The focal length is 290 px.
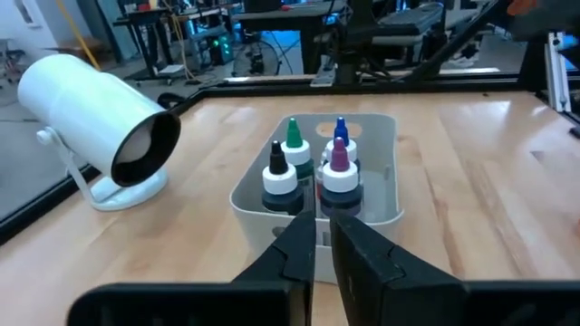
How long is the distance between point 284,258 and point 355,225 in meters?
0.031

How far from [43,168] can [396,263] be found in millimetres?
3001

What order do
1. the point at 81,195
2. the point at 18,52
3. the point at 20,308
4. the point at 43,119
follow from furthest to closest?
the point at 18,52 → the point at 81,195 → the point at 43,119 → the point at 20,308

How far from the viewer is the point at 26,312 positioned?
0.269 m

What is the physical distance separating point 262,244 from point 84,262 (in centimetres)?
21.2

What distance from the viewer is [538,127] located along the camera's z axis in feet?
1.520

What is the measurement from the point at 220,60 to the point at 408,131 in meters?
4.485

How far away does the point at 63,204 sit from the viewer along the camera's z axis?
1.356ft

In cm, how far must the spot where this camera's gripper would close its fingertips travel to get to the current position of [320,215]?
15.0

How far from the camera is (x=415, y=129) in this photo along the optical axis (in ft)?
1.642

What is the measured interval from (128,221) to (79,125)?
127 millimetres

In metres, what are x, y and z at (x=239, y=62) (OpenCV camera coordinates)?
(-0.625, -1.228, 3.478)

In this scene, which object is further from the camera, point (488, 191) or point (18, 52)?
point (18, 52)

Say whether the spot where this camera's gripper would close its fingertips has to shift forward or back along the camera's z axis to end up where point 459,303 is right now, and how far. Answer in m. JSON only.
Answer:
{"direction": "back", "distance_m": 0.072}

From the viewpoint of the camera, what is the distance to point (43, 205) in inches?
15.56

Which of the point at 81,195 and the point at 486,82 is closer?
the point at 81,195

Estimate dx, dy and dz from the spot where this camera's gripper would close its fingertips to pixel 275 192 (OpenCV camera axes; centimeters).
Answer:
(-2.3, 0.2, 12.9)

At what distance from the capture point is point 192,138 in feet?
1.837

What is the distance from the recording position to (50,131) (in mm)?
326

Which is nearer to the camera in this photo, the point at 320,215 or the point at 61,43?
the point at 320,215

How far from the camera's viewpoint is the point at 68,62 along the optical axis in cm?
34.6

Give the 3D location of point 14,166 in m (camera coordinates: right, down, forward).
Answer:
(-2.296, -0.002, 2.400)

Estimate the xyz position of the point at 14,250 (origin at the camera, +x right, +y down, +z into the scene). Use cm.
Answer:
(-32.7, 9.9, 34.2)

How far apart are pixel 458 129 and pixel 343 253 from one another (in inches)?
18.88

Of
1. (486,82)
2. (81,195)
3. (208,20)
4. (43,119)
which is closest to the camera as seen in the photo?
(43,119)

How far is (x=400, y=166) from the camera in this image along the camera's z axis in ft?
1.349

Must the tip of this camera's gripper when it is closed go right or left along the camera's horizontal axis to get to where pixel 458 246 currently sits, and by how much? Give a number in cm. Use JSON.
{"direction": "right", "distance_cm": 15.2}
